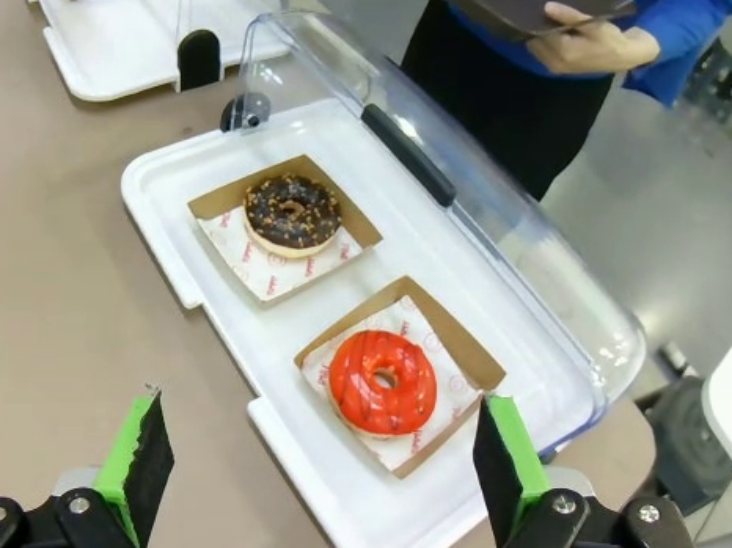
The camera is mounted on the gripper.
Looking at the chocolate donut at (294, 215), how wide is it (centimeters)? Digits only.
9.0
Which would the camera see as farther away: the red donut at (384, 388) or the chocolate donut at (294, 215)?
chocolate donut
